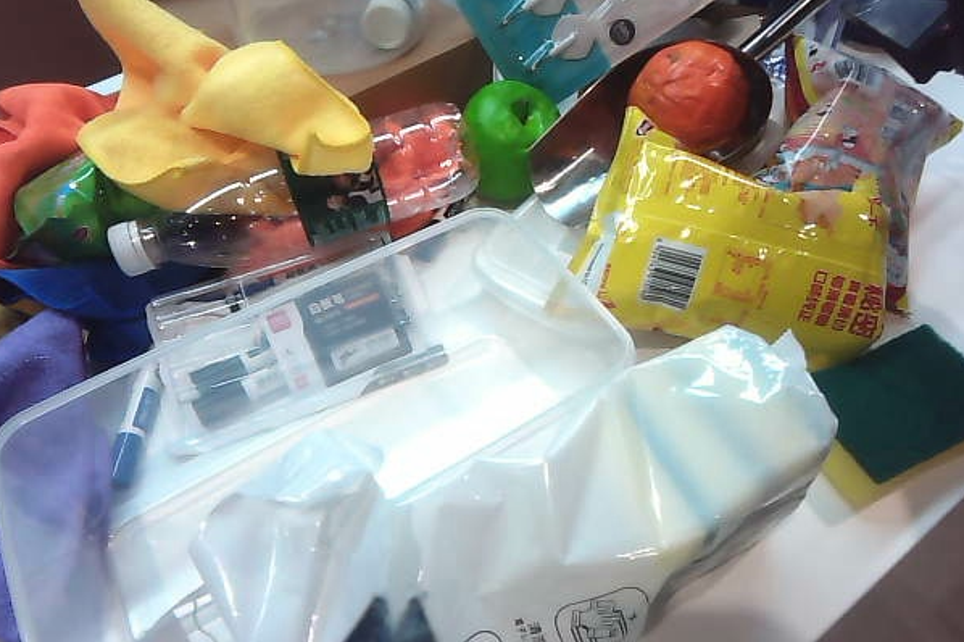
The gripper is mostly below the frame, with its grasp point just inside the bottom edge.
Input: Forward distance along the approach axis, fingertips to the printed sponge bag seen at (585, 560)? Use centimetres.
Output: Approx. 13.9 centimetres.
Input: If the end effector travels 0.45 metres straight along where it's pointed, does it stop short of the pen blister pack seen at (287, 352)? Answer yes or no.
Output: No.
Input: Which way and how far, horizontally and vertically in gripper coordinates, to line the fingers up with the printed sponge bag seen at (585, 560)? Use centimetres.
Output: 5.2 centimetres to the right; 13.1 centimetres down.
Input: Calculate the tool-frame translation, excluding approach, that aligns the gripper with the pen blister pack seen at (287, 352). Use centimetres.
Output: 10.8 centimetres to the left; 15.2 centimetres down.
